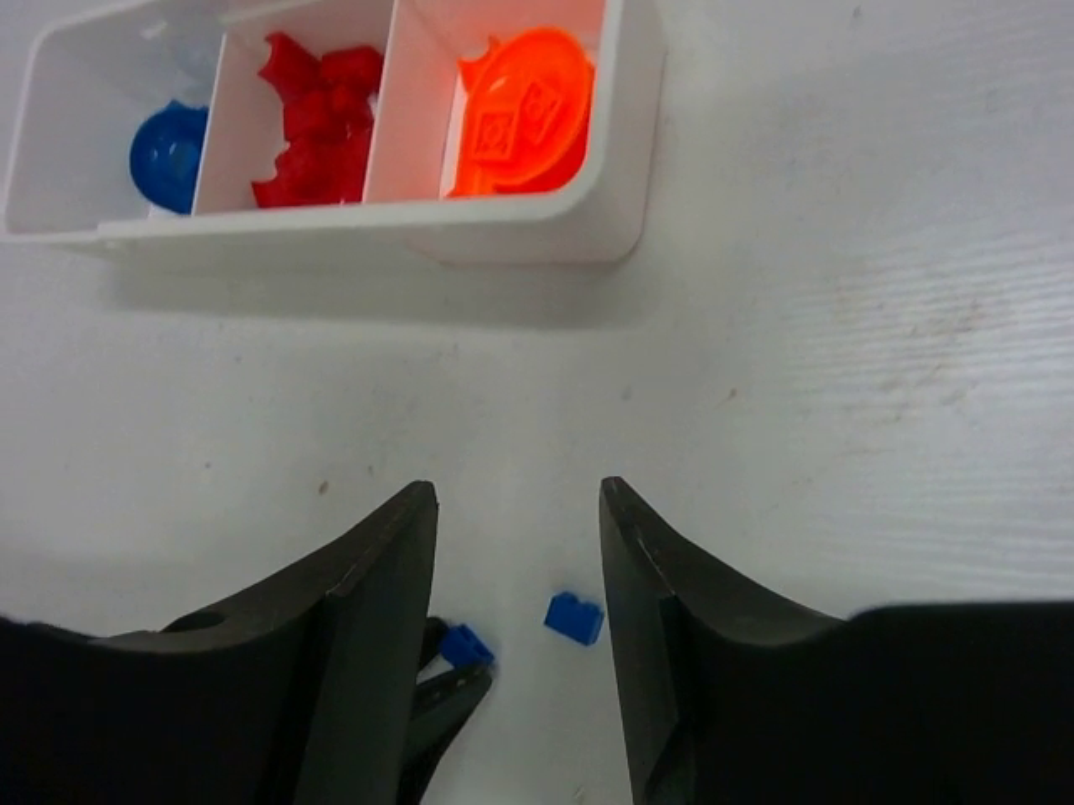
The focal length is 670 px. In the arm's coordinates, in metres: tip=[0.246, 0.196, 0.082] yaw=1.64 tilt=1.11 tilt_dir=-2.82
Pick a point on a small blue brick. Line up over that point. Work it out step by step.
Small blue brick: pixel (576, 619)
Going straight down, the gripper lands at: (621, 501)
Error right in the picture ≈ -0.014 m
Error up in the picture ≈ -0.035 m
Picture right, in the arm's axes = (cos(yaw), sin(yaw)) = (cos(1.64), sin(1.64)) = (-0.069, 0.998)
Picture up, in the arm's axes = (-sin(yaw), cos(yaw)) = (-0.998, -0.069)
Move = error right × picture right + error up × picture up = -0.014 × (-0.069, 0.998) + (-0.035) × (-0.998, -0.069) = (0.036, -0.012) m
New position = tip + move = (0.246, 0.196) + (0.036, -0.012) = (0.282, 0.184) m
Length of the move = √(0.036² + (-0.012)²) = 0.038 m
Lined up to begin with (within 0.02 m)? 0.038 ≥ 0.02, so no
